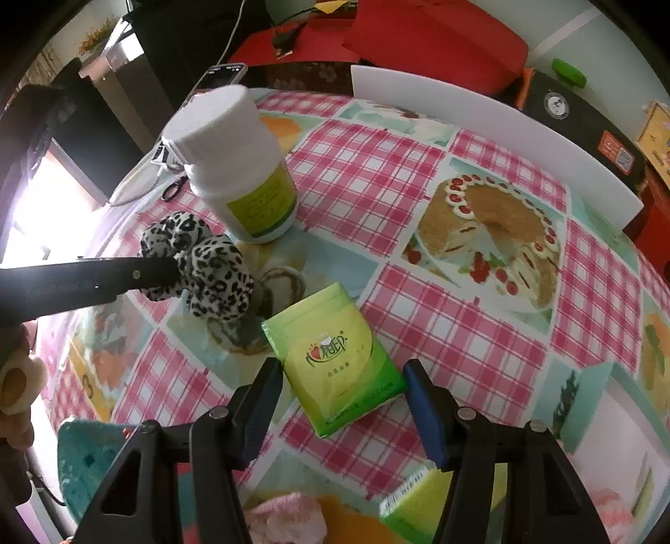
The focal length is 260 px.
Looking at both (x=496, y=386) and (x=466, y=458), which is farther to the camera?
(x=496, y=386)

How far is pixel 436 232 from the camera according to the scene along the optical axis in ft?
0.531

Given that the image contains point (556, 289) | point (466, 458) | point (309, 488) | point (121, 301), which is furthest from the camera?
point (121, 301)

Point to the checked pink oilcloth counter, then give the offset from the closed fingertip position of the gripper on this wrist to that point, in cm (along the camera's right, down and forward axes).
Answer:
(461, 335), offset (6.9, -1.3, 0.7)

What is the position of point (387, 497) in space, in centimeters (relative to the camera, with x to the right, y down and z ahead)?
(2.6, 11.0, 10.6)

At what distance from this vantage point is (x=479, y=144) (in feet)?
0.613

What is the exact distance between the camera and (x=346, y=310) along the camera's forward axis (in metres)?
0.121

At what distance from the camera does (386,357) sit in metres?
0.111

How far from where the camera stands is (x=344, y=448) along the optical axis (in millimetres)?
121

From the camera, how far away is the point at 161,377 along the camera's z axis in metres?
0.146

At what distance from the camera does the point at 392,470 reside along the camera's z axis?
0.370ft

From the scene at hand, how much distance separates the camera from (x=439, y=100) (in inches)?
8.50

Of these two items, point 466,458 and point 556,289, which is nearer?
point 466,458

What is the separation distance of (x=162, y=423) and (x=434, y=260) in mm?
219

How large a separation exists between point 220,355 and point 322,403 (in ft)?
0.270

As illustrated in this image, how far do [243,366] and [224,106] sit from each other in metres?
0.142

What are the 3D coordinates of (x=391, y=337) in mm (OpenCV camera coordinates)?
(29, 24, 142)

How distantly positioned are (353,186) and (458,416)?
16.9 centimetres
